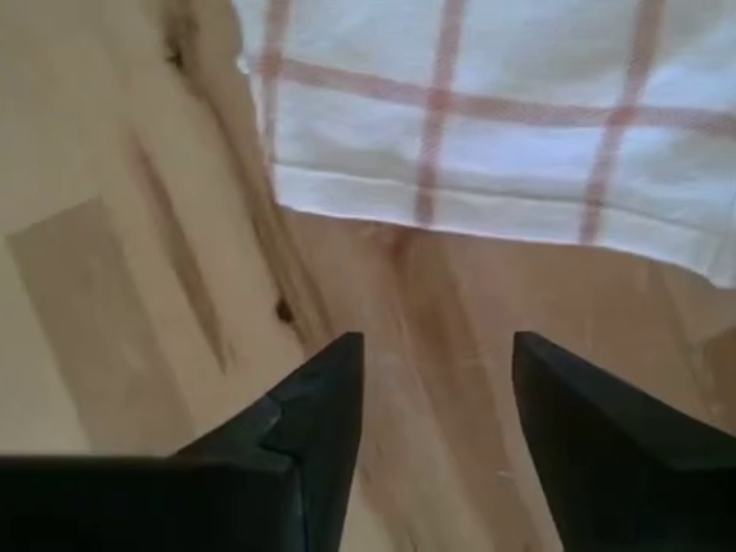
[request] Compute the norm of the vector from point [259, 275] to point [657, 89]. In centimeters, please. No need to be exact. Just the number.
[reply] 15
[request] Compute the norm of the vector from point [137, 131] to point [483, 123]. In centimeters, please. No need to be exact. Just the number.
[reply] 13
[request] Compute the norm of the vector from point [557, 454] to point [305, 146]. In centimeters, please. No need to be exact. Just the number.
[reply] 14
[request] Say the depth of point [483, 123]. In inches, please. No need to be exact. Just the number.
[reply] 7
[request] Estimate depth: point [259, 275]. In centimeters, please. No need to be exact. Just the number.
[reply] 19
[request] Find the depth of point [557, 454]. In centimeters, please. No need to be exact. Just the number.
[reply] 8
